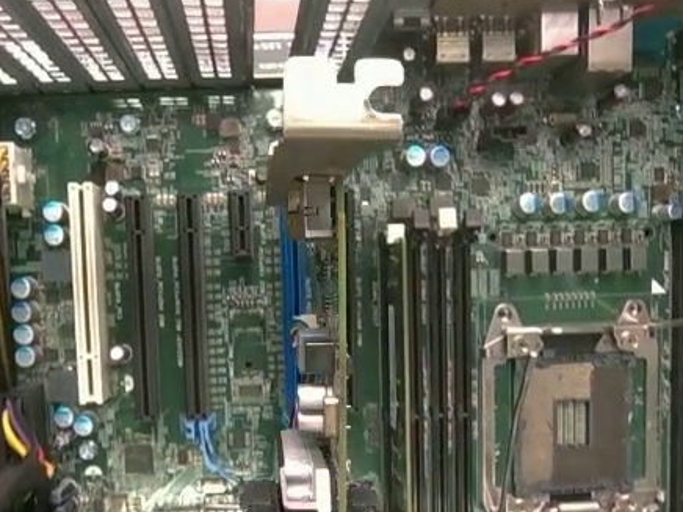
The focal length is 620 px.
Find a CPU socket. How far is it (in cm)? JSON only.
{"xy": [575, 423], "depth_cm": 26.0}
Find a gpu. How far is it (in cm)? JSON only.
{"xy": [309, 511], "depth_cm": 12.9}
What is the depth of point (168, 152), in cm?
25.0
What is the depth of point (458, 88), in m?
0.251
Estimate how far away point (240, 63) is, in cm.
22.1
